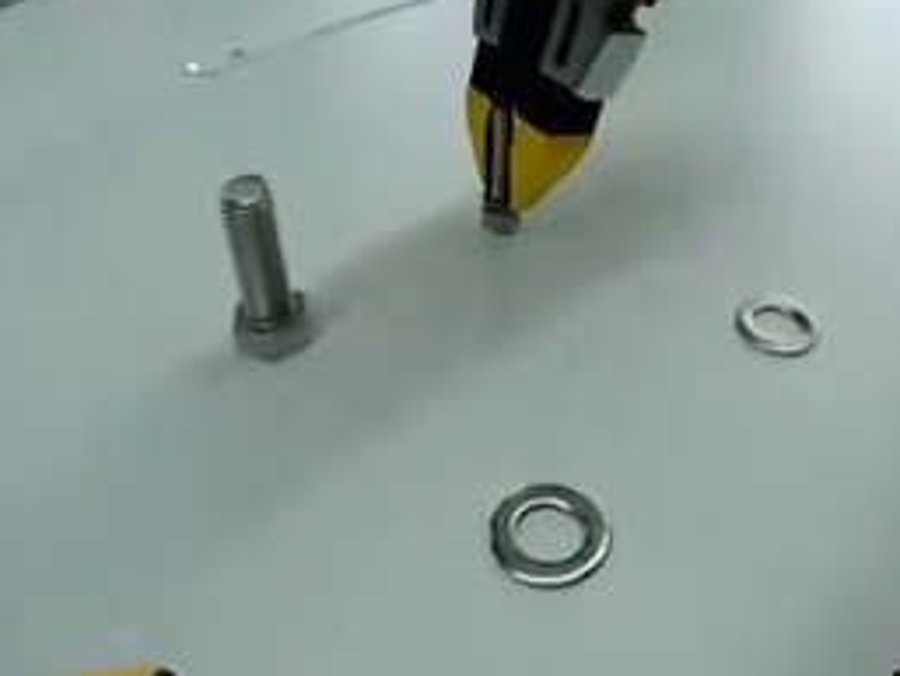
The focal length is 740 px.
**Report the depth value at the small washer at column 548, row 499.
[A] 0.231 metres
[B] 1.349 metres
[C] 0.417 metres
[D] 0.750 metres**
A

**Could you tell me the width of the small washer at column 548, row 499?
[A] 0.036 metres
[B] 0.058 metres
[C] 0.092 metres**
A

